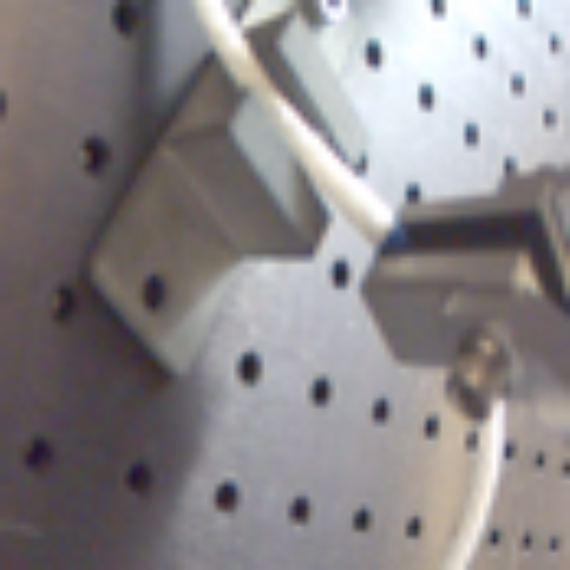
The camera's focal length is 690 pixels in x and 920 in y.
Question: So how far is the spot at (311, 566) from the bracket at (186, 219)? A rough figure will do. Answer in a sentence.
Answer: The 3D distance between the spot at (311, 566) and the bracket at (186, 219) comes to 8 centimetres.

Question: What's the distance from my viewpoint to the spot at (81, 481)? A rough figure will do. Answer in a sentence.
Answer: The spot at (81, 481) sits 14 centimetres from the camera.

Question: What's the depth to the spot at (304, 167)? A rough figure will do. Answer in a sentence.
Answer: Relative to the camera, the spot at (304, 167) sits at a depth of 14 centimetres.

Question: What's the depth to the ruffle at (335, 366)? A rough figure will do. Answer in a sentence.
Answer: I'd need a view that shows the ruffle, and this one doesn't.

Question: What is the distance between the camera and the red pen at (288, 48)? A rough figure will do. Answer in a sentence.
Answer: I can't see the red pen here.

